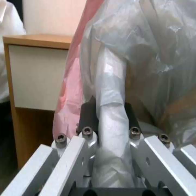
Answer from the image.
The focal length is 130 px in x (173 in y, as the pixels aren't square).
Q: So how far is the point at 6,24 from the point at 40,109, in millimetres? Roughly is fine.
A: 294
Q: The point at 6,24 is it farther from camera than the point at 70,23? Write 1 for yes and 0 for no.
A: 0
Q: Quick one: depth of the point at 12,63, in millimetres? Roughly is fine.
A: 372
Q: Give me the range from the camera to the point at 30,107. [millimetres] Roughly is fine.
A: 415
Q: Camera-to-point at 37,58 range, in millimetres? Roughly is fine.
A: 368
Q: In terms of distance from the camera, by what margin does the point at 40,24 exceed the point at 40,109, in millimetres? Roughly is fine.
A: 231
